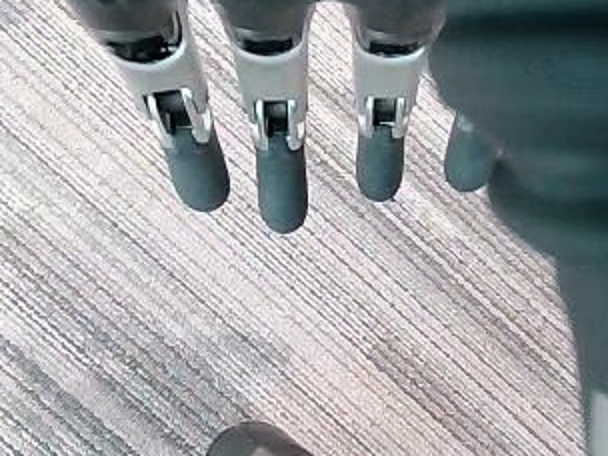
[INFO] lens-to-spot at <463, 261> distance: 0.426 meters
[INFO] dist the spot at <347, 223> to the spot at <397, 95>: 0.269 meters
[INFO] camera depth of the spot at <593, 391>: 0.062 meters
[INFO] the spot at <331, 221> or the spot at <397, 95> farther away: The spot at <331, 221>
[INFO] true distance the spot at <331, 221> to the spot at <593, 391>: 0.361 meters
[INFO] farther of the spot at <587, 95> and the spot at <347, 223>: The spot at <347, 223>
